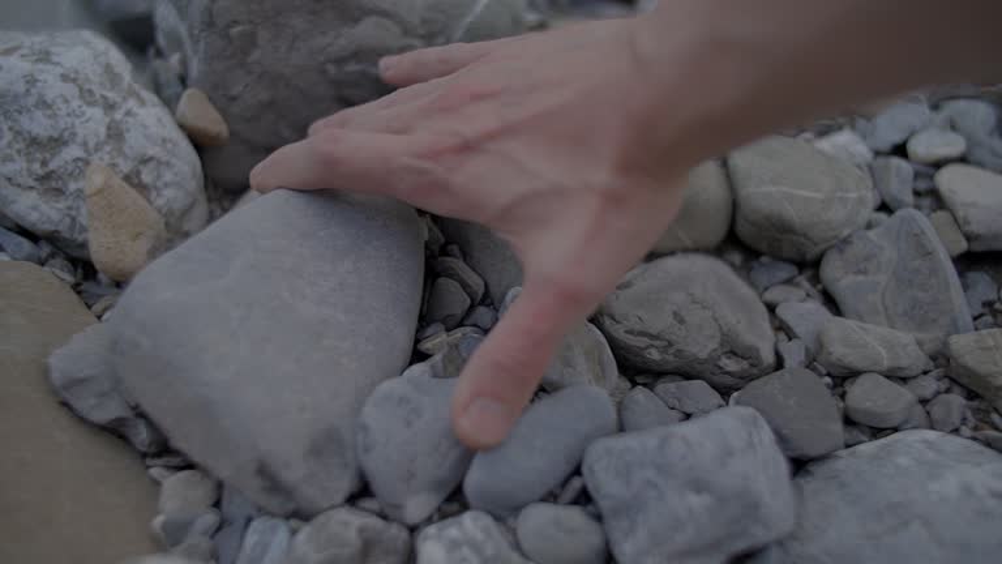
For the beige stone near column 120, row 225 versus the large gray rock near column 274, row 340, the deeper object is the beige stone.
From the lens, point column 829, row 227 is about 0.496 metres away.
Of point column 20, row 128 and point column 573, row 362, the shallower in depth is point column 573, row 362.
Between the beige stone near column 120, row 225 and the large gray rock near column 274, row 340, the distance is 0.140 metres.
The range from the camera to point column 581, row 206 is 0.368 metres.
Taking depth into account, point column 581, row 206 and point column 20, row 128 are 0.290 metres apart.
